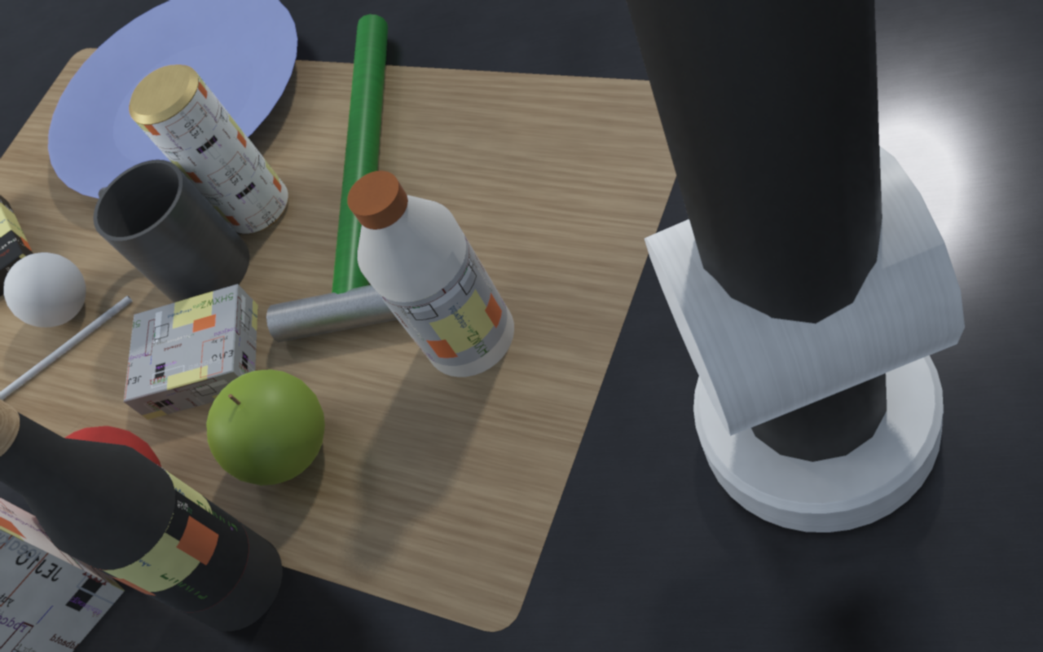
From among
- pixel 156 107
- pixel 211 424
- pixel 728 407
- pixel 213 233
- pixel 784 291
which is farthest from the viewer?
pixel 213 233

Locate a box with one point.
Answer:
(190, 351)

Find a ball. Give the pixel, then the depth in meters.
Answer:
(45, 289), 0.764 meters

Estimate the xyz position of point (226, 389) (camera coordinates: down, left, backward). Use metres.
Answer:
(0.039, 0.182, -0.640)

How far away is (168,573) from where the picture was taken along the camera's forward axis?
548mm

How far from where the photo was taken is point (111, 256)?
831mm

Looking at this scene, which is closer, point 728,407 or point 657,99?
point 657,99

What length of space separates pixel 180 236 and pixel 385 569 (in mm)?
275

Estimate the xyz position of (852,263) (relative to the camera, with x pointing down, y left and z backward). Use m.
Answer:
(-0.024, -0.127, -0.397)

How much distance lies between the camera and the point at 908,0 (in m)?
0.72

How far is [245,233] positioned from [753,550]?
0.45m

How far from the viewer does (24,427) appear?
0.47 meters

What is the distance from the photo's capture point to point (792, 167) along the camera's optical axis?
340 mm

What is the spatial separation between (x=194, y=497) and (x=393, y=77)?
40.8 cm

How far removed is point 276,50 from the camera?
34.64 inches

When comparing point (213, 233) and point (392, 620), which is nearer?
point (392, 620)

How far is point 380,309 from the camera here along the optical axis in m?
0.69

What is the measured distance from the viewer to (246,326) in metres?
0.73

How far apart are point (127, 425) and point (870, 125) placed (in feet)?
1.86
